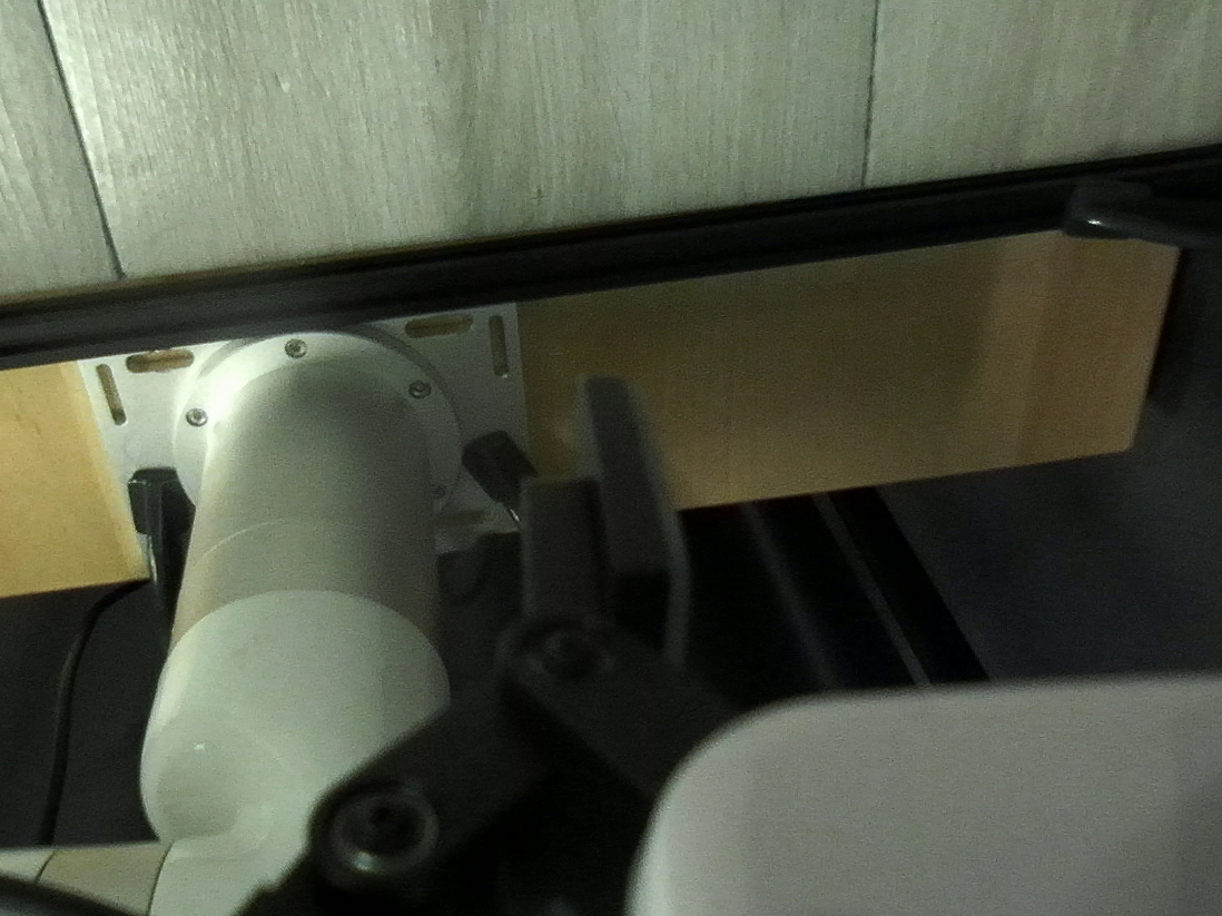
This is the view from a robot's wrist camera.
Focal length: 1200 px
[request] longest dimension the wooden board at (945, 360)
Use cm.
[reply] The estimate for the length of the wooden board at (945, 360) is 28.5 centimeters.
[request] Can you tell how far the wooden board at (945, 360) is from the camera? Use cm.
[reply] The range from the camera to the wooden board at (945, 360) is 53.9 centimeters.
